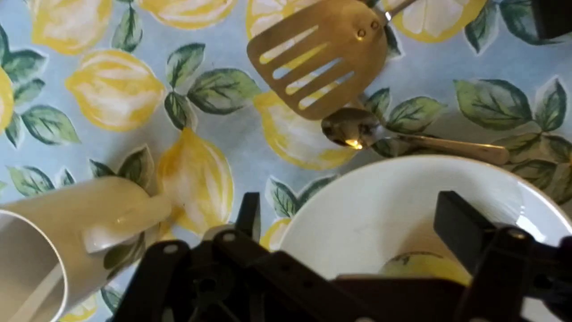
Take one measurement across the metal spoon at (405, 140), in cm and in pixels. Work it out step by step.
True size ~ 12.8 cm
Endpoints: (322, 120), (501, 165)
Size in pixels = sqrt((501 - 322)**2 + (165 - 120)**2) = 185 px
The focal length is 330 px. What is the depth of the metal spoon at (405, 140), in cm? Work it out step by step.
Distance from the camera = focal length * true size / size in pixels = 330 * 12.8 / 185 = 22.8 cm
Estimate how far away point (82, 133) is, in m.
0.28
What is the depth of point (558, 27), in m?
0.20
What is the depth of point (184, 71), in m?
0.25
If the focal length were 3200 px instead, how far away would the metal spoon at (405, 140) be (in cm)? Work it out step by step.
Distance from the camera = focal length * true size / size in pixels = 3200 * 12.8 / 185 = 221.4 cm
